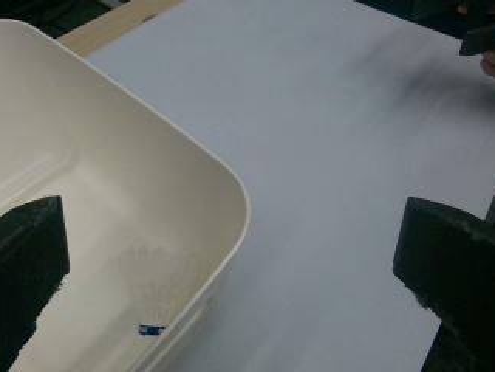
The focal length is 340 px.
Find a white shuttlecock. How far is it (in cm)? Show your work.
Pixel: (163, 270)
Edges: (132, 294), (199, 277)
Span in the image = sqrt((199 - 132)^2 + (294 - 277)^2) = 69 px
Real span ≈ 5.9 cm
Distance from the camera = focal length * real span / span in the image = 340 * 5.9 / 69 = 29.1 cm
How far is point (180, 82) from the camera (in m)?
0.450
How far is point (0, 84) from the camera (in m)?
0.282
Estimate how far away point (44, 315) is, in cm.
27.1
